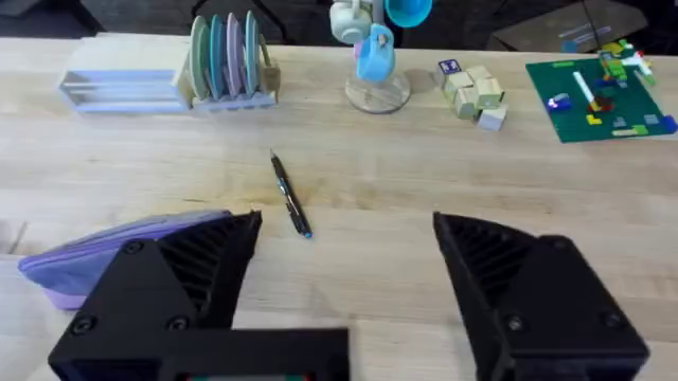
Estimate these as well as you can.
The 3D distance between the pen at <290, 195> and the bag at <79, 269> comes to 0.24 metres.
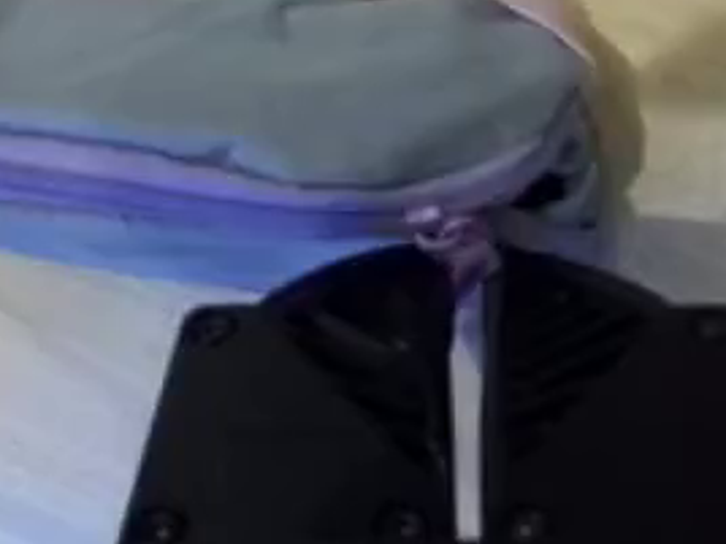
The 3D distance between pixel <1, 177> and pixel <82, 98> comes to 0.02 metres.
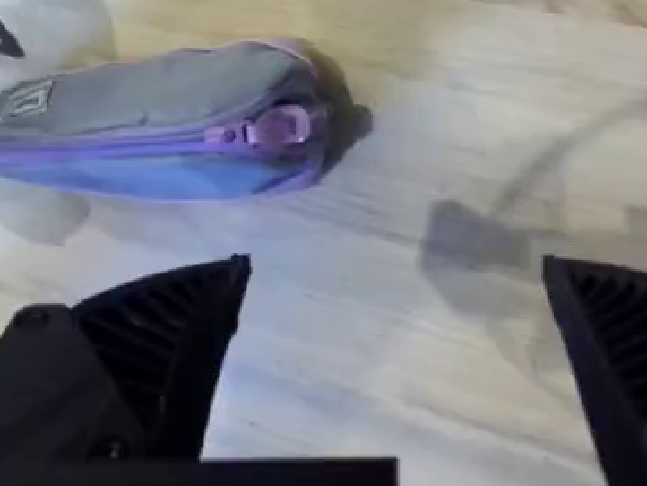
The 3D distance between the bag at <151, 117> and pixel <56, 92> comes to 0.08 metres.
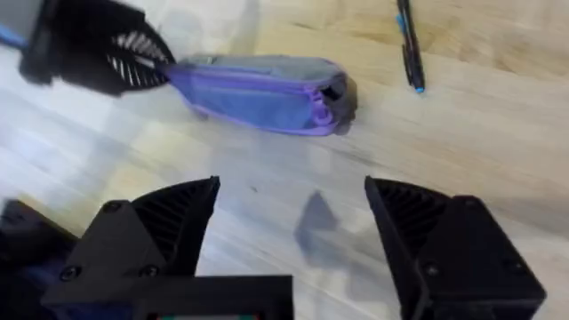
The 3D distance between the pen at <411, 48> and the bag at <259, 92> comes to 0.17 metres.
